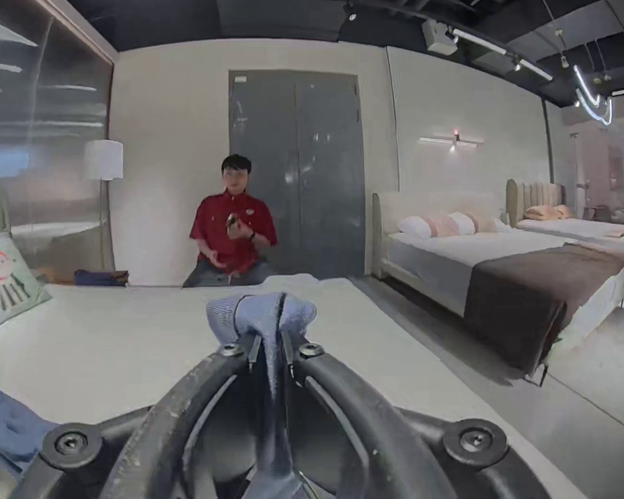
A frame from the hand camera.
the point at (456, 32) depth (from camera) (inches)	77.0
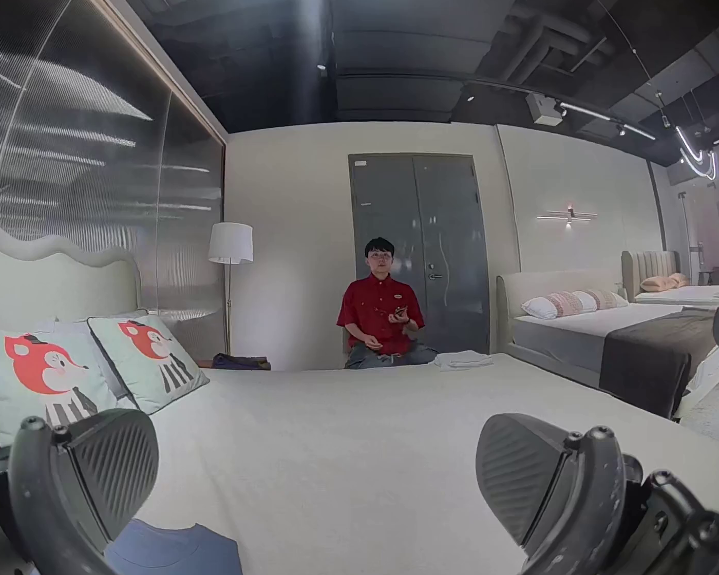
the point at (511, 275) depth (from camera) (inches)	113.9
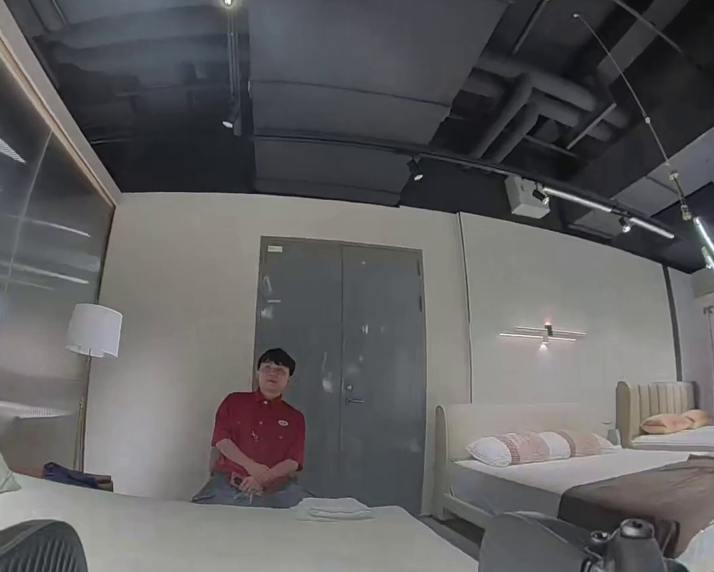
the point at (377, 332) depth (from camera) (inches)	125.4
